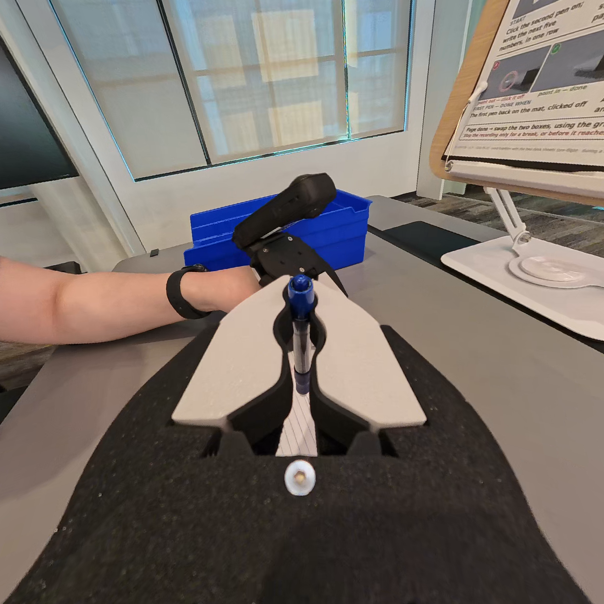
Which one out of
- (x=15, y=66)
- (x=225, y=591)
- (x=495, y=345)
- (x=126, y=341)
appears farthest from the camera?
(x=15, y=66)

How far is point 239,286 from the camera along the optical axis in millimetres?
279

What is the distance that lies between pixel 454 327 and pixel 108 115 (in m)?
3.025

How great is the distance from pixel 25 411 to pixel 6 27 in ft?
8.362

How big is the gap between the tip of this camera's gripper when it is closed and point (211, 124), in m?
2.916

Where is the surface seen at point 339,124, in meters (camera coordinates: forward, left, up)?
(2.744, -0.404, 1.923)

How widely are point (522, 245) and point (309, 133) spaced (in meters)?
2.870

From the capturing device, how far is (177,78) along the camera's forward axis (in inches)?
85.00

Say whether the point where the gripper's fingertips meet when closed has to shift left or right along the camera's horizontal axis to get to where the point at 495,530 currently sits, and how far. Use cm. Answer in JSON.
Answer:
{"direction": "right", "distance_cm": 3.3}

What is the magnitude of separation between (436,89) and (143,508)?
378.5 centimetres

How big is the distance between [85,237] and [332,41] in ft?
9.518

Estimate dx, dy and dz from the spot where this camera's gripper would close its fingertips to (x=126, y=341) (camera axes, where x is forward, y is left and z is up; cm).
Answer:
(21.4, 24.7, -6.6)

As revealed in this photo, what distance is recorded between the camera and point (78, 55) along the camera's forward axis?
1.925m

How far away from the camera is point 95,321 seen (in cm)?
31.9

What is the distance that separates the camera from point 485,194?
300.0 cm

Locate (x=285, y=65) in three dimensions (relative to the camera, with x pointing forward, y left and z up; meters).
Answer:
(2.359, 0.151, 2.198)

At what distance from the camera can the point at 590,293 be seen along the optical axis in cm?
29.0

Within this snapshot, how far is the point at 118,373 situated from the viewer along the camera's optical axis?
30.6 centimetres

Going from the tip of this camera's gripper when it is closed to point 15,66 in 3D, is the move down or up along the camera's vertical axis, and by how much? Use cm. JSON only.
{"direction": "up", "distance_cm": 93.5}

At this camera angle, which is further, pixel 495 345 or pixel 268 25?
pixel 268 25

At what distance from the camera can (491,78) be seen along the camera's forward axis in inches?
11.50

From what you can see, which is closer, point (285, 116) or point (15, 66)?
point (15, 66)

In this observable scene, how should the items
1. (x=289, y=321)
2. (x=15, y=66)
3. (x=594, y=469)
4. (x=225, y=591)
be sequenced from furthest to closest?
(x=15, y=66), (x=594, y=469), (x=289, y=321), (x=225, y=591)

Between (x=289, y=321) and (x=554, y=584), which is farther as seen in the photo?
(x=289, y=321)

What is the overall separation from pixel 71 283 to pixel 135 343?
108 millimetres

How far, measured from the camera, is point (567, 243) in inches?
70.85

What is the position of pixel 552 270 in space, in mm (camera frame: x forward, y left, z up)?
(325, -322, 40)
